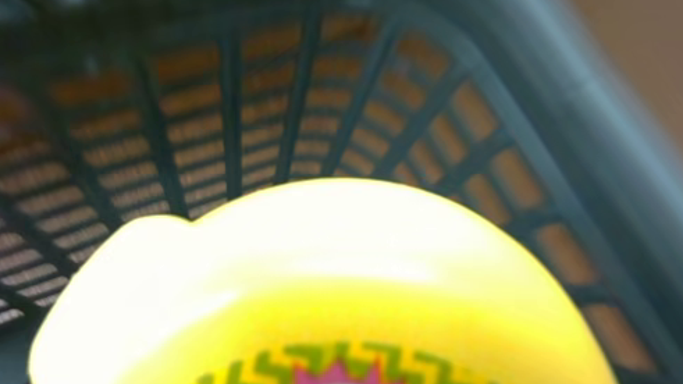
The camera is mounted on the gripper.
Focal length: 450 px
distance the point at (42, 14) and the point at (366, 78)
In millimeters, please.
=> Somewhere around 116 millimeters.
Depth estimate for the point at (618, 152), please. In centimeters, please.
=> That's 16 centimeters.
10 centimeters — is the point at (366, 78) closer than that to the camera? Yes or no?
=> No.
